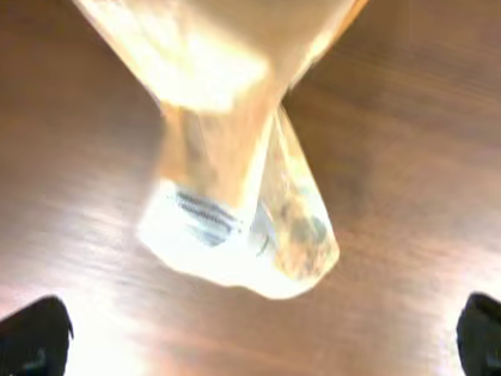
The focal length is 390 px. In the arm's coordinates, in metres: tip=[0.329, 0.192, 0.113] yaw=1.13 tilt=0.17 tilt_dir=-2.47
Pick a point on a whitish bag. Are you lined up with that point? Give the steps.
Whitish bag: pixel (218, 30)
Going straight down, the gripper lands at: (309, 168)
Offset right in the image ≈ -0.030 m
Offset up in the image ≈ 0.066 m
Image right, in the arm's axes = (cos(yaw), sin(yaw)) = (cos(1.13), sin(1.13)) = (0.427, 0.904)
Image up, in the arm's axes = (-sin(yaw), cos(yaw)) = (-0.904, 0.427)
Move = offset right * image right + offset up * image up = -0.030 * (0.427, 0.904) + 0.066 * (-0.904, 0.427) = (-0.072, 0.001) m
Target = tip + move = (0.329, 0.192) + (-0.072, 0.001) = (0.257, 0.193) m
Length of the move = sqrt((-0.072)^2 + 0.001^2) = 0.072 m
Lined up (within 0.02 m)? 0.072 >= 0.02, so no
